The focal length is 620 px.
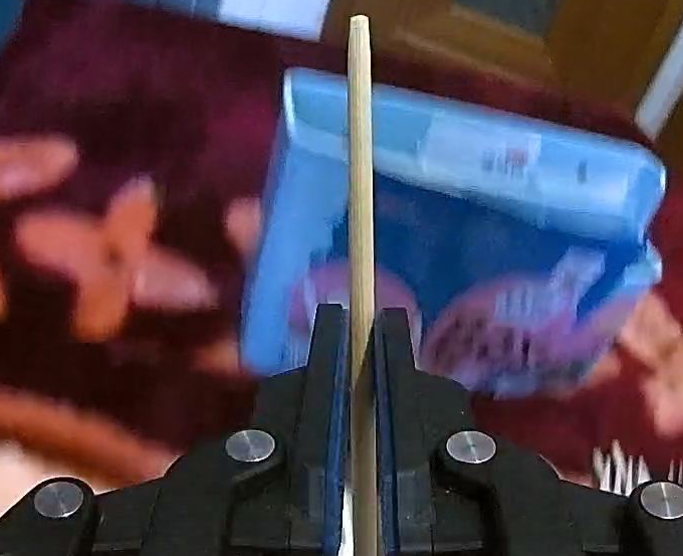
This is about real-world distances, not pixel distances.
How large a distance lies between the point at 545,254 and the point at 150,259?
186mm

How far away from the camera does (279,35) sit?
48.5 cm

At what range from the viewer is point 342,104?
0.253 meters

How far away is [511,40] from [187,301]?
1369 millimetres

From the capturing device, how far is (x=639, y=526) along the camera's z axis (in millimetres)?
68

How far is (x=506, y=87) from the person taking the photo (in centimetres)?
53.1

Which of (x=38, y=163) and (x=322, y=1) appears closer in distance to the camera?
(x=38, y=163)

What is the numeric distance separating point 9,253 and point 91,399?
96 mm

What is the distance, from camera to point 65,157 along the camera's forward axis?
321mm

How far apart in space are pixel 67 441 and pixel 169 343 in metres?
0.075

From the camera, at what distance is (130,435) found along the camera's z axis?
23.1 cm

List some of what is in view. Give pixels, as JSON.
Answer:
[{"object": "wooden chopstick", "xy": [359, 179]}]

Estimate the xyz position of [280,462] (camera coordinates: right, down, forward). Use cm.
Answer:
(-0.8, 2.6, 8.3)

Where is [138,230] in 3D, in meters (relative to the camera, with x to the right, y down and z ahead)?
(-0.103, -0.021, 0.303)

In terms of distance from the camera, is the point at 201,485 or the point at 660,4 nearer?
the point at 201,485

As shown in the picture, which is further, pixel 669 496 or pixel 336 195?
pixel 336 195

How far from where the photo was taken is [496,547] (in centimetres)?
6.9

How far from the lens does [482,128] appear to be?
0.273 meters
